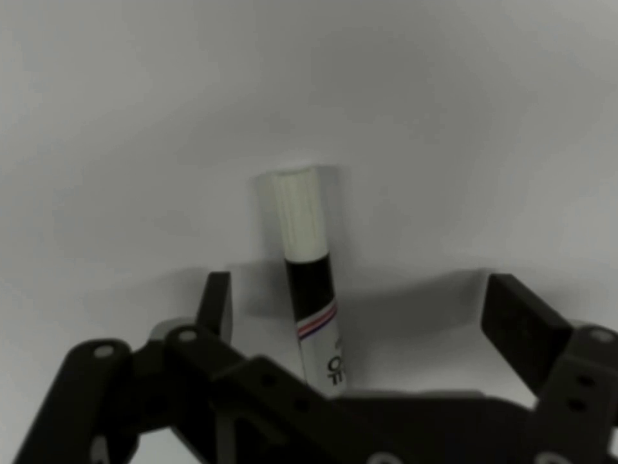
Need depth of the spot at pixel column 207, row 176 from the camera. 6.2 inches
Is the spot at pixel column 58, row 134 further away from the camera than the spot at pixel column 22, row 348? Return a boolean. false
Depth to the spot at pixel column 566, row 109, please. 6.2 inches
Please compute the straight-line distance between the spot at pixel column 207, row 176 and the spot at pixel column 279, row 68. 1.7 inches
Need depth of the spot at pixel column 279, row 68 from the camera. 5.8 inches
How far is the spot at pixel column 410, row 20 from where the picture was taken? 5.7 inches
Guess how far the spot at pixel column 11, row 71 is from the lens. 5.6 inches
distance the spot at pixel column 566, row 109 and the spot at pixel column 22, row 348 8.3 inches
